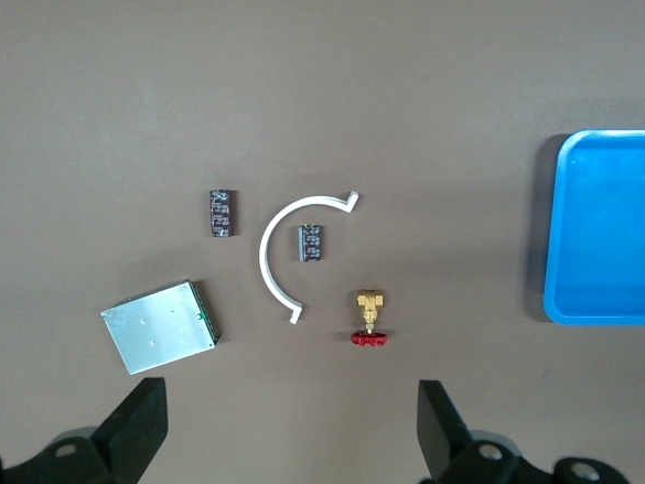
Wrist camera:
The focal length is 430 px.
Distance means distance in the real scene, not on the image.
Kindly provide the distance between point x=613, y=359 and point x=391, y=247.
0.375 metres
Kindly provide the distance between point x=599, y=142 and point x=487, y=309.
0.267 metres
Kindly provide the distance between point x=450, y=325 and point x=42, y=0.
0.693 metres
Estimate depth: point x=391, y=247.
0.596 metres
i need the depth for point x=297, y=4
0.540 metres
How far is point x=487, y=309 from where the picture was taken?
0.613 metres
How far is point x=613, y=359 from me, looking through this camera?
0.631 metres
